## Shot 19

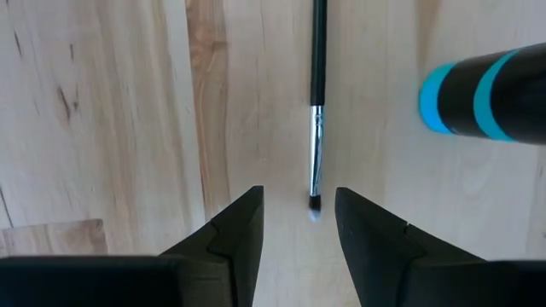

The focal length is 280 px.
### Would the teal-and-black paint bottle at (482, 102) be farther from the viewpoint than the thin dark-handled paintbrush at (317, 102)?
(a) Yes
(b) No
(b)

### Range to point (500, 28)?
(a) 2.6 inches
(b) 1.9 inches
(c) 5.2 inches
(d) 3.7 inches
(c)

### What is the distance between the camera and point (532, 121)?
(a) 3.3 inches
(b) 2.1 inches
(a)

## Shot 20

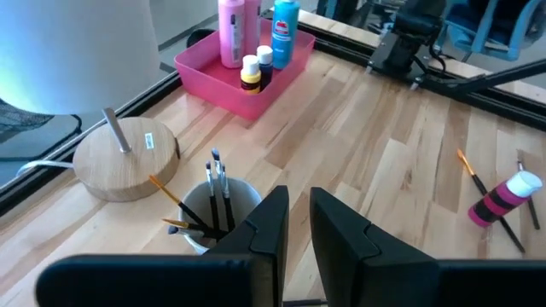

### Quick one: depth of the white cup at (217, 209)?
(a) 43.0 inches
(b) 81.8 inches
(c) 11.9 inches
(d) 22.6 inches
(c)

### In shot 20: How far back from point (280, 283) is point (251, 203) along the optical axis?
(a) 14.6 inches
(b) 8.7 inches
(b)

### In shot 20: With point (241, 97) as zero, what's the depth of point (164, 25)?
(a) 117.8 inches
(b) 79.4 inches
(b)

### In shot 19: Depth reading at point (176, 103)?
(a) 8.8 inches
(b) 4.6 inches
(b)

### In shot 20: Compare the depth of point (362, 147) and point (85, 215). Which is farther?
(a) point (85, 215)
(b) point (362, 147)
(b)

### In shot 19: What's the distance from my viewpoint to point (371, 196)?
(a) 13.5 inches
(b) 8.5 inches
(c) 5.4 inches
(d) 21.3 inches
(c)

